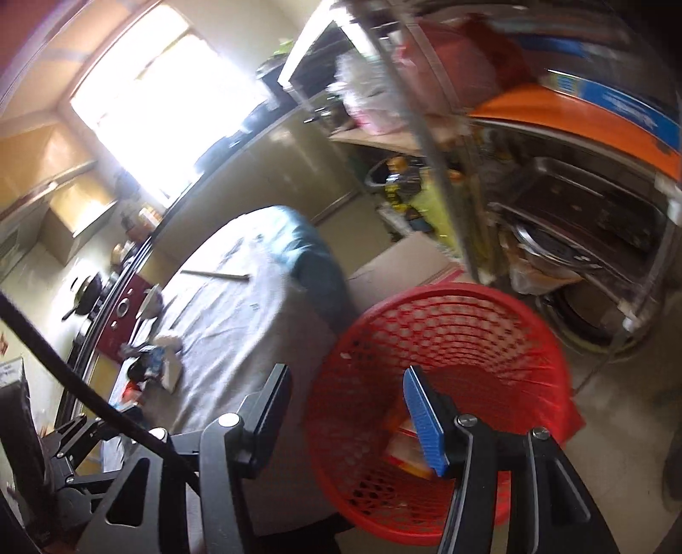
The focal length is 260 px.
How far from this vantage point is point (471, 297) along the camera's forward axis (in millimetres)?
237

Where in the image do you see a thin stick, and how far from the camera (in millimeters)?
(218,275), 483 millimeters

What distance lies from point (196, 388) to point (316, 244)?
0.261m

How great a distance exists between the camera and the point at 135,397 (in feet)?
1.049

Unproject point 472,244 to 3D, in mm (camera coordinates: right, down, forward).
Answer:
(272, -118, 501)

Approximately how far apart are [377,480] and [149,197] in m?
2.413

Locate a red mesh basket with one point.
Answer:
(448, 294)

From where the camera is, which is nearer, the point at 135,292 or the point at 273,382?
the point at 273,382

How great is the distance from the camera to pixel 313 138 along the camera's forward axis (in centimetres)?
132.1

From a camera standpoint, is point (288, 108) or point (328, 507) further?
point (288, 108)

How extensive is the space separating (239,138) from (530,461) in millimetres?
1954

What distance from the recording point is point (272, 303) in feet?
0.914

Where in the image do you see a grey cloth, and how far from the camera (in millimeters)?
(239, 324), 322 millimeters

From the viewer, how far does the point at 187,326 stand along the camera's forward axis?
0.436m

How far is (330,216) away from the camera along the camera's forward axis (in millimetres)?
1678

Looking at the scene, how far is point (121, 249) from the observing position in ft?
4.977

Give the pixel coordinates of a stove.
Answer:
(114, 323)

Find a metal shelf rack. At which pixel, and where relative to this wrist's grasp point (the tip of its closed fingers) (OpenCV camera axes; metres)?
[554,192], offset (0.373, -0.229, 0.196)

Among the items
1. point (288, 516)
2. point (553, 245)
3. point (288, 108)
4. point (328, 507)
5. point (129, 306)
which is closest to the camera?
point (288, 516)

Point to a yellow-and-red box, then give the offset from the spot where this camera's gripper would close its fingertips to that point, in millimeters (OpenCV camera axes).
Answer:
(405, 448), offset (64, 122, 115)

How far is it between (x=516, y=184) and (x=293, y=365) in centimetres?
47.1

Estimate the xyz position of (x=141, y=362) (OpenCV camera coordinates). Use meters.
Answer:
(-0.396, 0.121, 0.388)

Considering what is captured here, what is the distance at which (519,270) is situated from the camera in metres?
0.423
